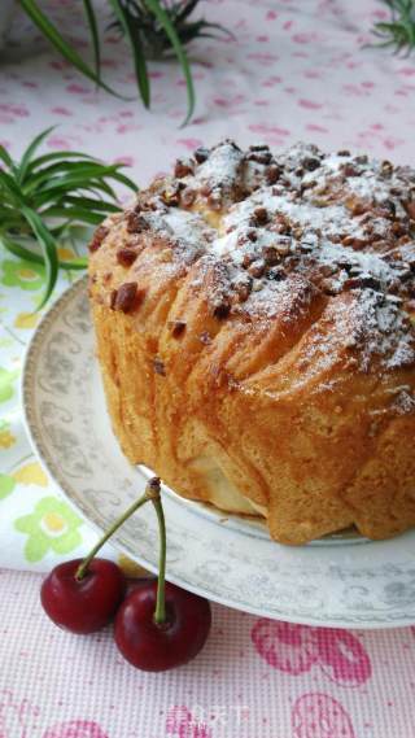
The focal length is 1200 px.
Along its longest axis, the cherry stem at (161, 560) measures 3.8 cm.
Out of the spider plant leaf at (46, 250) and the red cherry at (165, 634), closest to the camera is the red cherry.
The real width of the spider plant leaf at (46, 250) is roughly 0.6 cm.
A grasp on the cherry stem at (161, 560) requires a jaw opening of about 0.2 cm.
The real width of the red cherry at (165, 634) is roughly 2.7 cm.
